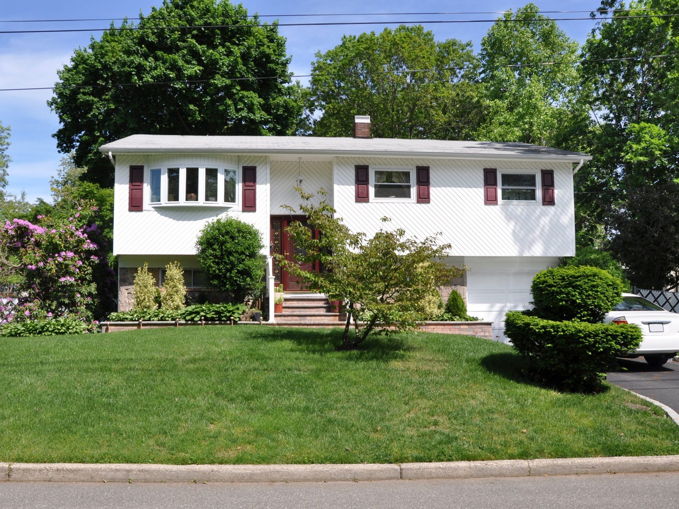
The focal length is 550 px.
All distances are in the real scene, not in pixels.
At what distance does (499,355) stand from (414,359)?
1.66 meters

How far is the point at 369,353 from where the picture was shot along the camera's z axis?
9.70 m

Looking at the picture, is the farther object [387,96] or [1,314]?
[387,96]

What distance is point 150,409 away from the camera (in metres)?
6.99

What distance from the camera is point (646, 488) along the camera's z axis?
5.73 m

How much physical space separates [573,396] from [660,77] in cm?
2116

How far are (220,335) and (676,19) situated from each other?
22.2 meters

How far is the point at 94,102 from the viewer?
24556 mm

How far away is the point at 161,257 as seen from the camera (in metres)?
16.3

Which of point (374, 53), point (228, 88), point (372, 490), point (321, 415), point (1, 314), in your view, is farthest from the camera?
point (374, 53)

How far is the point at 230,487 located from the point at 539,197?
1437 centimetres

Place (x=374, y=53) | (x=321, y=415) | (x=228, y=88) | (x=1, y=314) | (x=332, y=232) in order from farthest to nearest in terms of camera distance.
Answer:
(x=374, y=53)
(x=228, y=88)
(x=1, y=314)
(x=332, y=232)
(x=321, y=415)

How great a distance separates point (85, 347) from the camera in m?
10.4

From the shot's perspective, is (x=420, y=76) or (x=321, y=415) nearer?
(x=321, y=415)

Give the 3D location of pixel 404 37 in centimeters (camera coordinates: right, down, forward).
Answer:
(353, -1175, 2993)

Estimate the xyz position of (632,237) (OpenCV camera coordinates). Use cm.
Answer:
(938, -53, 1784)

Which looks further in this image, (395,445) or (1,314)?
(1,314)

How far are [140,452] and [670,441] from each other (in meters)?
6.20

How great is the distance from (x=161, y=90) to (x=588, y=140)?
20.1m

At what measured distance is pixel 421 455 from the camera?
20.2ft

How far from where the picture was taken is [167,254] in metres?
15.9

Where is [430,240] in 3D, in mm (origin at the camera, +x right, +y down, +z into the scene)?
(1617, -255, 9843)

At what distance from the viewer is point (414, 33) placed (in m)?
31.3
